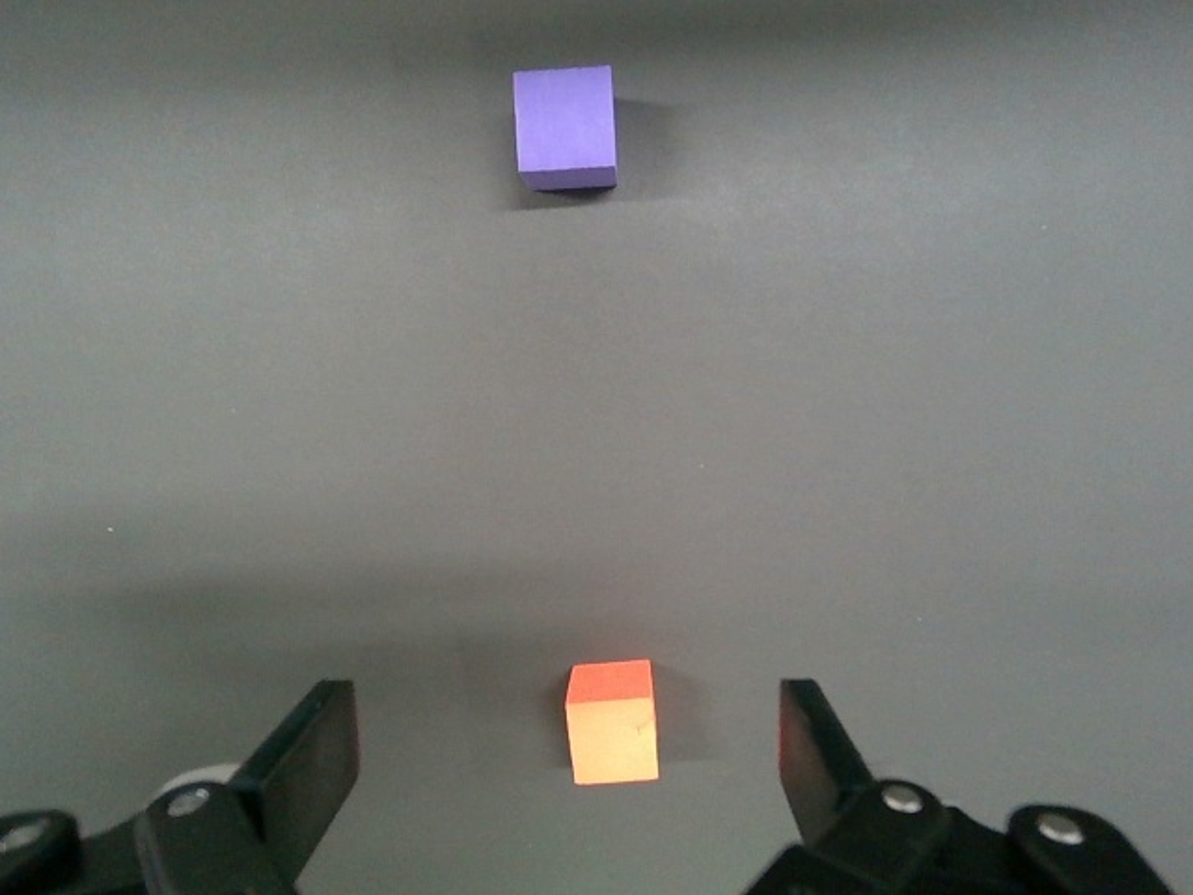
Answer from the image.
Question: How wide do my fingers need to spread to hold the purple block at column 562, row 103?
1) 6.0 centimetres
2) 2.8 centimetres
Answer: 1

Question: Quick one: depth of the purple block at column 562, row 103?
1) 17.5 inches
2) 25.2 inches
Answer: 1

